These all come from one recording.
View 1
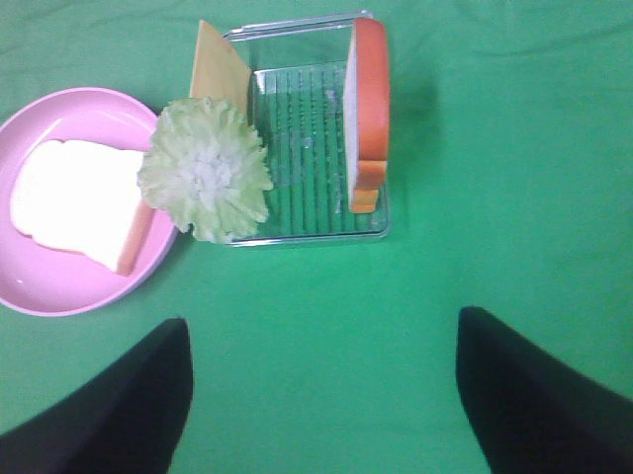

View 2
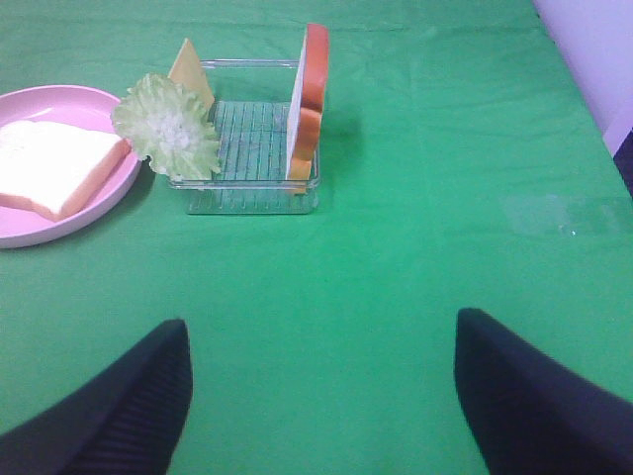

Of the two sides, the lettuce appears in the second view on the left.
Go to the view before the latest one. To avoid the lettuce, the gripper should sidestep right.
